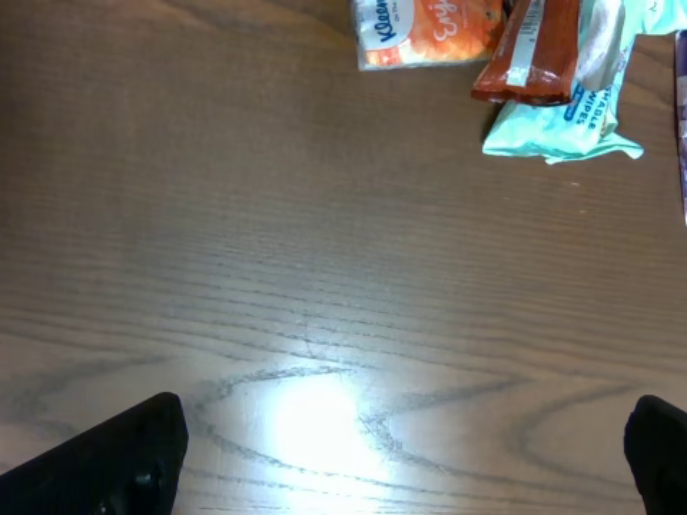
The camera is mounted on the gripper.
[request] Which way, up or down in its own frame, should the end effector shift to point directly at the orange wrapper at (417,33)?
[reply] Up
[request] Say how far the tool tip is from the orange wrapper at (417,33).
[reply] Roughly 189 mm
